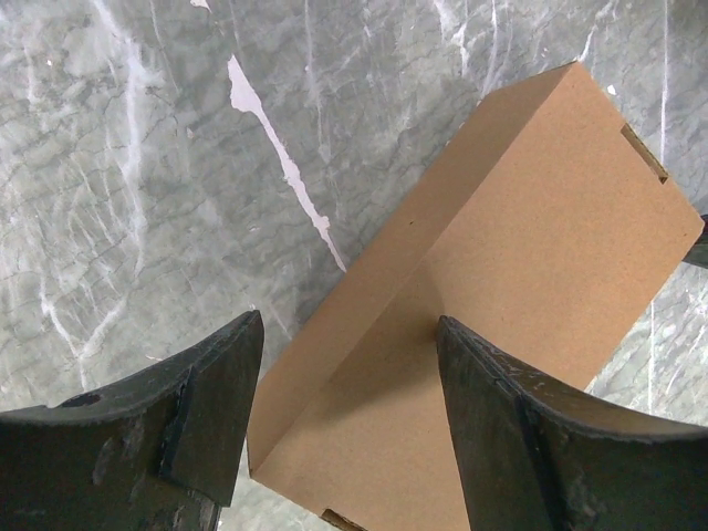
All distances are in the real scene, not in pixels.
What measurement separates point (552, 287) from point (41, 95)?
7.78 inches

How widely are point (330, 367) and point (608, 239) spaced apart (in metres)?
0.114

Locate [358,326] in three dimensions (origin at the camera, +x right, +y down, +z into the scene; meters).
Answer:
(0.002, 0.020, 0.149)

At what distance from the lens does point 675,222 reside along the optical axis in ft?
0.554

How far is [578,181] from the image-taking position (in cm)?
15.4

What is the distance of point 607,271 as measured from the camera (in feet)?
0.536

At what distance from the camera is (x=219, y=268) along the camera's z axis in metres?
0.179

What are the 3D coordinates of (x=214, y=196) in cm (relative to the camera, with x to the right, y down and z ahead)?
(-5.6, -2.9, 17.4)

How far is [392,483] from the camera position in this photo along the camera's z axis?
15.5 centimetres

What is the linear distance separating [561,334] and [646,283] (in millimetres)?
41

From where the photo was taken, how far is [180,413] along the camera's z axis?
8.4cm

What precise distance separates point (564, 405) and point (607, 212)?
0.111 m

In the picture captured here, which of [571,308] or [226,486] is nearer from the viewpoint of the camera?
[226,486]

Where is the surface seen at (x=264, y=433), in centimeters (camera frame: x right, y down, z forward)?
(-3.1, 5.9, 15.4)

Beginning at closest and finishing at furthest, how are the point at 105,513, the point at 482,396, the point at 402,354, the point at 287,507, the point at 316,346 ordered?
the point at 105,513 → the point at 482,396 → the point at 402,354 → the point at 316,346 → the point at 287,507

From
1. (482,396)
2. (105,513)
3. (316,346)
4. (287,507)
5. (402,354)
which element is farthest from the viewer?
(287,507)

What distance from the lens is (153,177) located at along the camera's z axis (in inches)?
6.59

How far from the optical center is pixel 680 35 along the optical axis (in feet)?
0.720

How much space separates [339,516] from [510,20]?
8.62 inches

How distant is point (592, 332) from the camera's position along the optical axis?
0.549 ft

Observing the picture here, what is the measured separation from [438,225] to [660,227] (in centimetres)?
9.1

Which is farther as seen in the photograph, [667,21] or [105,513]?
[667,21]
